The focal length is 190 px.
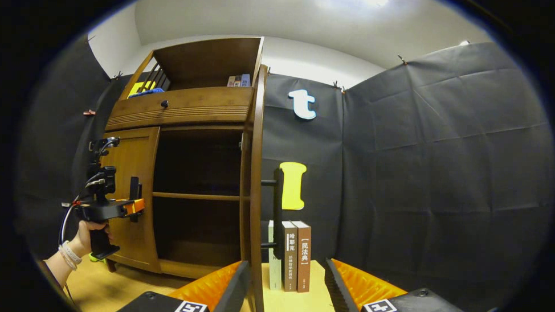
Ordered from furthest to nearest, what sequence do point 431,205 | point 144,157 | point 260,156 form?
point 431,205, point 144,157, point 260,156

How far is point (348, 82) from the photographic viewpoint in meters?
1.478

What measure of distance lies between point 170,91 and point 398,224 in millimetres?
1170

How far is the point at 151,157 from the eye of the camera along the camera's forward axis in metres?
0.454

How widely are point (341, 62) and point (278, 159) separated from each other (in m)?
1.778

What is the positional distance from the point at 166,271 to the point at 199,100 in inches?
25.54

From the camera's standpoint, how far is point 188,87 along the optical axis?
0.957 m

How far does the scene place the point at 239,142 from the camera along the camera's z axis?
664 mm

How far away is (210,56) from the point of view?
793 millimetres

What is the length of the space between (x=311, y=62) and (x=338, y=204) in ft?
5.530

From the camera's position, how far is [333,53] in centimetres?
197.9

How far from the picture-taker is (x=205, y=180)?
2.554ft

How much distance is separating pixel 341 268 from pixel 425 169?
0.838 meters

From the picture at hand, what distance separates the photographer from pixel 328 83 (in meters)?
1.461

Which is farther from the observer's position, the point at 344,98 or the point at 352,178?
the point at 344,98

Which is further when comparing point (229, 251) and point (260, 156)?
point (229, 251)

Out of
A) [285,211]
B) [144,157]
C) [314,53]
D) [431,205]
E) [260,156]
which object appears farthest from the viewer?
[314,53]

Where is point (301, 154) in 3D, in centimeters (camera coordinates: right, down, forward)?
(15.0, -1.6, 115.3)

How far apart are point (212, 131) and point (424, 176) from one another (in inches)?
35.57

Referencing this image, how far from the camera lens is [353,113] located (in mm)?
1206

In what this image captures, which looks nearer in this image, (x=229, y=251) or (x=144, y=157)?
(x=144, y=157)

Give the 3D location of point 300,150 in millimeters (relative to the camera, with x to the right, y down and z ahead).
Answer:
(143, -44, 1158)

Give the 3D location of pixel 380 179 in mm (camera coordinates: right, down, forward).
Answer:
(568, 132, 881)
